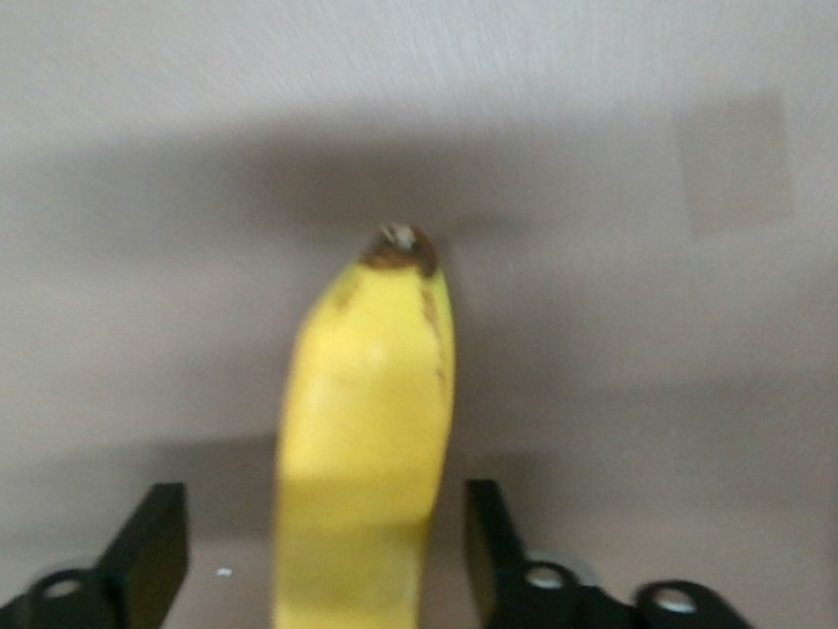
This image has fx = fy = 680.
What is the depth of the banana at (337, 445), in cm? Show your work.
Physical size ≈ 3.5 cm
Edge pixels: (280, 439), (443, 456)
Size in the image = √((443 - 280)² + (456 - 439)²) = 164 px
Depth = focal length × physical size / size in the image = 680 × 3.5 / 164 = 14.5 cm
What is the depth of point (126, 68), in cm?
15.2
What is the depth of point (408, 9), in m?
0.147
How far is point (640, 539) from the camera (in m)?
0.172
